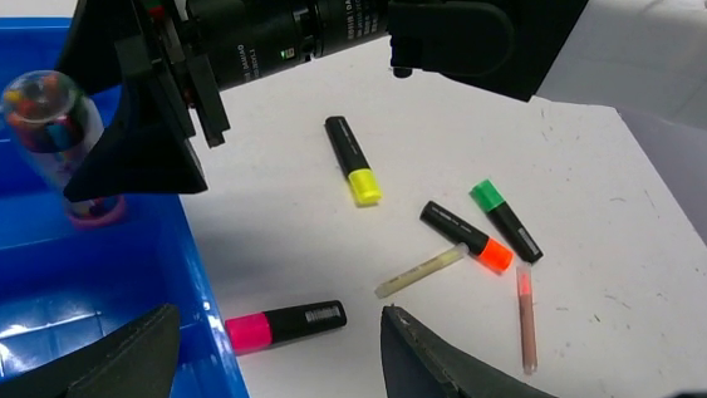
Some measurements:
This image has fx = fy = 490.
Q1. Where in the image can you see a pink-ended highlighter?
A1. (305, 319)

